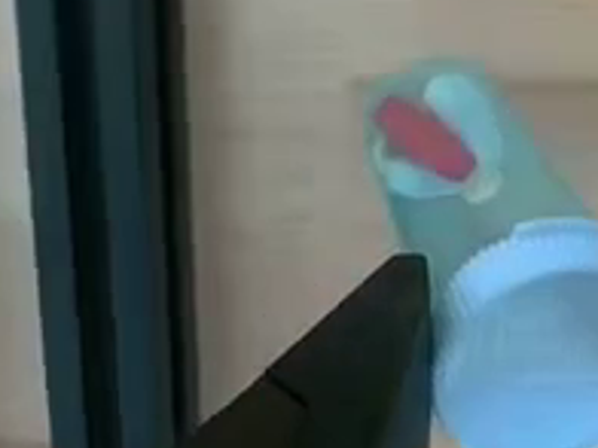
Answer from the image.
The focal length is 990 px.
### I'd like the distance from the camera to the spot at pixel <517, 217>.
About 11.4 centimetres

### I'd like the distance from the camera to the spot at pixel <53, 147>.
About 16.9 centimetres

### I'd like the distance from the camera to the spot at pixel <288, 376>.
About 7.9 centimetres

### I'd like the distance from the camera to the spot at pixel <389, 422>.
About 7.1 centimetres

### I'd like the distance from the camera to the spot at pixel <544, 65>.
About 16.2 centimetres

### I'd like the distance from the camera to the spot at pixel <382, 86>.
About 16.8 centimetres

